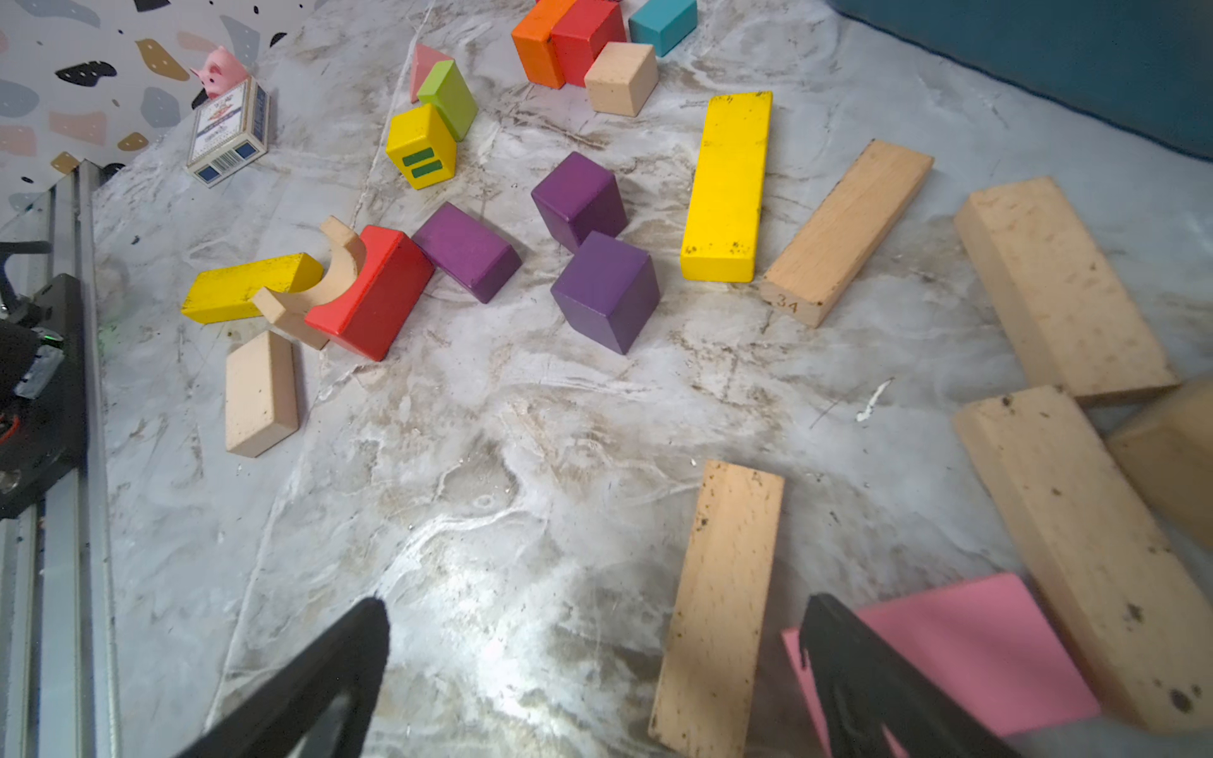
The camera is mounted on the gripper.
I'm wondering whether the long yellow bar seen at x=724, y=191 is less wide than 0.06 m. Return JSON.

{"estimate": true}

Depth check: which is nearer the camera, the tan block seen at x=721, y=592 or the long yellow bar seen at x=724, y=191? Return JSON.

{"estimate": "tan block"}

Given the red arch block seen at x=374, y=295 and the pink block seen at x=958, y=649, return the one farther from the camera. Return JSON.

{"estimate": "red arch block"}

